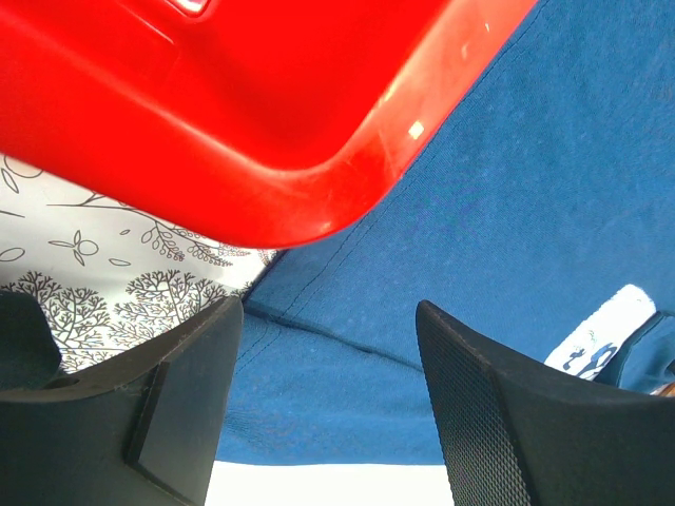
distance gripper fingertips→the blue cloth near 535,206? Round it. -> 0.13 meters.
